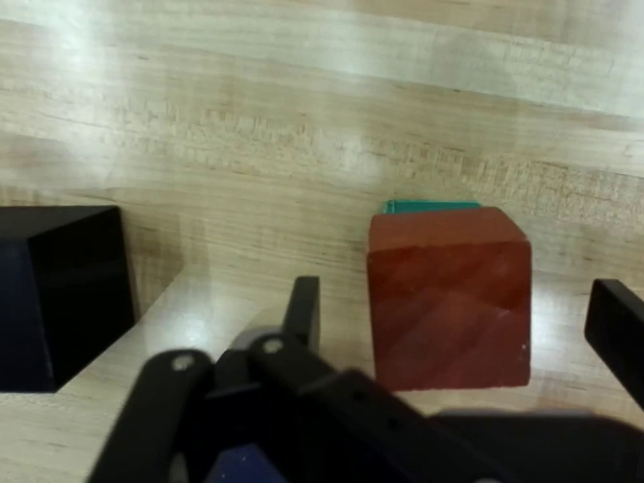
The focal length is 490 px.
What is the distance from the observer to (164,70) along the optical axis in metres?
0.240

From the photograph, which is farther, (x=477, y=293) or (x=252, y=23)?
(x=252, y=23)

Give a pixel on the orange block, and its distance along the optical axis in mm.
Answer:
[450, 315], 142 mm

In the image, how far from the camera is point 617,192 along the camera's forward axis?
22.2 centimetres

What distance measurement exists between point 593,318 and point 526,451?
86mm

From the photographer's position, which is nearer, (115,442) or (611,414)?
(115,442)

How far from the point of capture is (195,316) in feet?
0.888

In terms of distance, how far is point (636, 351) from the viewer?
12.6cm

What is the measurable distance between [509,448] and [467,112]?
174 mm

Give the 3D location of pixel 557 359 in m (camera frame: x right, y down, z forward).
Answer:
(0.122, 0.062, 0.246)

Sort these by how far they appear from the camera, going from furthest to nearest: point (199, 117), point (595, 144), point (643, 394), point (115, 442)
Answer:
point (199, 117)
point (595, 144)
point (643, 394)
point (115, 442)

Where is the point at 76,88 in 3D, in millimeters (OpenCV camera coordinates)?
(-117, -74, 249)

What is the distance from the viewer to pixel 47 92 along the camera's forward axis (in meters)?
0.251

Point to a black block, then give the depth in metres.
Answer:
(1, 302), 0.203 metres

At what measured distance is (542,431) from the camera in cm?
8.7

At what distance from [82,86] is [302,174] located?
11.3 cm

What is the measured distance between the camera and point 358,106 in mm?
231

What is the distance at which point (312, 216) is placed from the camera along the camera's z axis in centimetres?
24.7

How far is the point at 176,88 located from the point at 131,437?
0.624 feet
